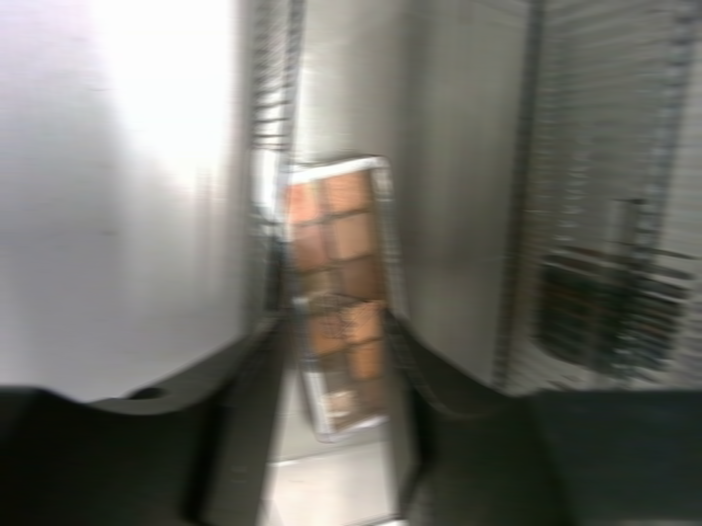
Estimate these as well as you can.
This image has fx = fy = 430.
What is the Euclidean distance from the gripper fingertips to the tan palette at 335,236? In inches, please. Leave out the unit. 1.8
